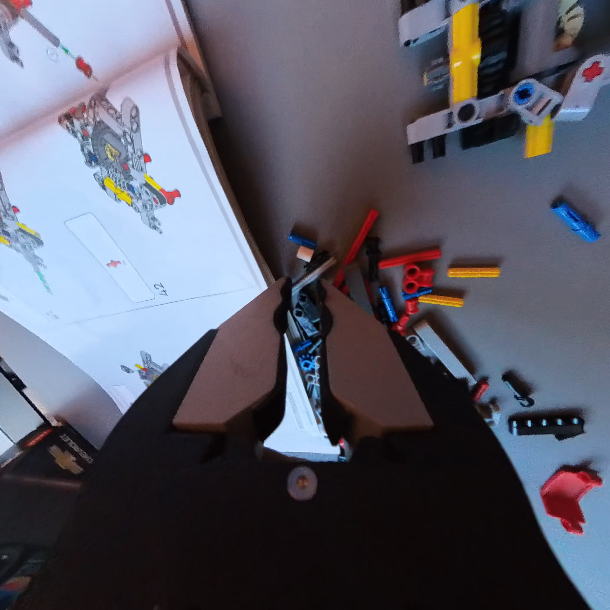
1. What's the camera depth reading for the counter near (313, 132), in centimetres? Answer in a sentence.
The depth of the counter near (313, 132) is 12.0cm.
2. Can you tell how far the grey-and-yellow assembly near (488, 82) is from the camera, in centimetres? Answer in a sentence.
The distance from the camera to the grey-and-yellow assembly near (488, 82) is 9.0cm.
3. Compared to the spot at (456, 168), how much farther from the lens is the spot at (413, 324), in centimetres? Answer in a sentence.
Compared with the spot at (456, 168), the spot at (413, 324) is farther from the lens by 3.9cm.
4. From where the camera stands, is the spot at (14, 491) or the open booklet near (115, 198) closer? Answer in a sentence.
Between the open booklet near (115, 198) and the spot at (14, 491), the nearer to the camera turns out to be the open booklet near (115, 198).
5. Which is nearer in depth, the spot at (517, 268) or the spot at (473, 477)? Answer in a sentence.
Comparing the spot at (517, 268) with the spot at (473, 477), the nearer to the camera is the spot at (473, 477).
